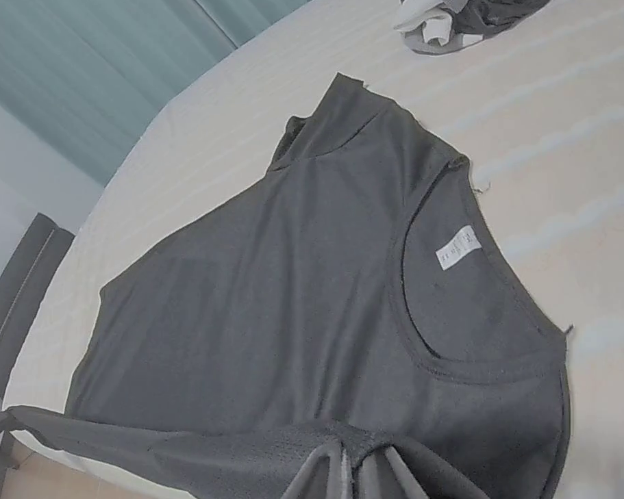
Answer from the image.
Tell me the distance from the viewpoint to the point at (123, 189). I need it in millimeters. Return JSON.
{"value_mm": 1038}
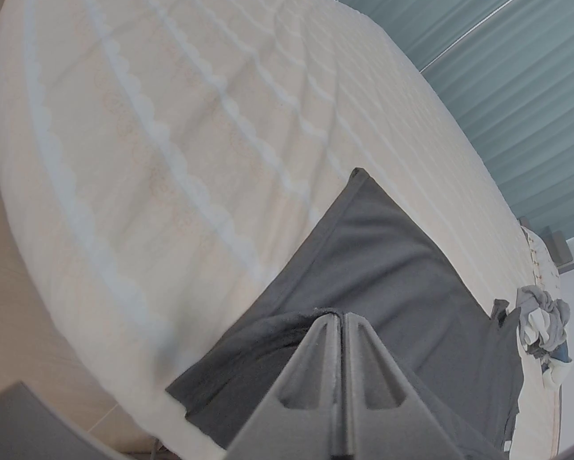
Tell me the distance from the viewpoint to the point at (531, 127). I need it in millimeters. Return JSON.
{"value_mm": 837}
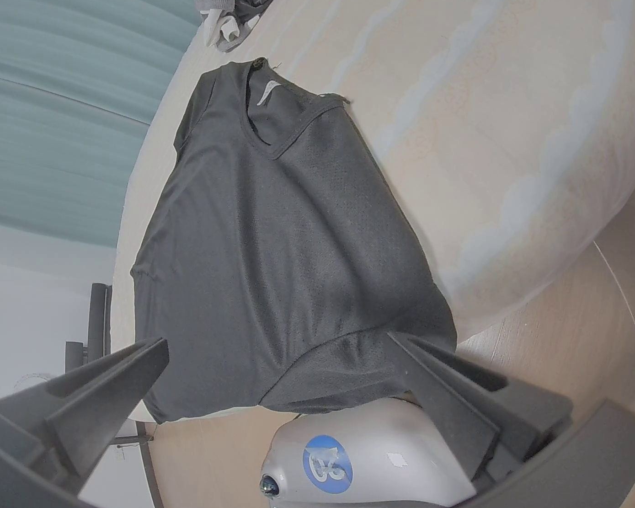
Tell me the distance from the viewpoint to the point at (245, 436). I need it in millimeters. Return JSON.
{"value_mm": 800}
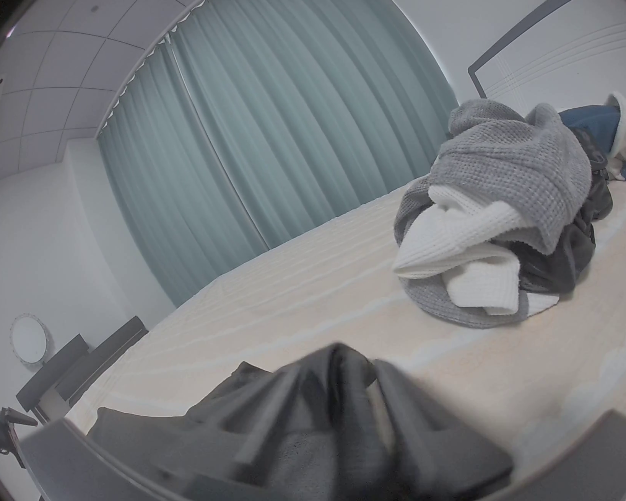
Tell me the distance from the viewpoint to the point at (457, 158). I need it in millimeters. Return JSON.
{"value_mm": 96}
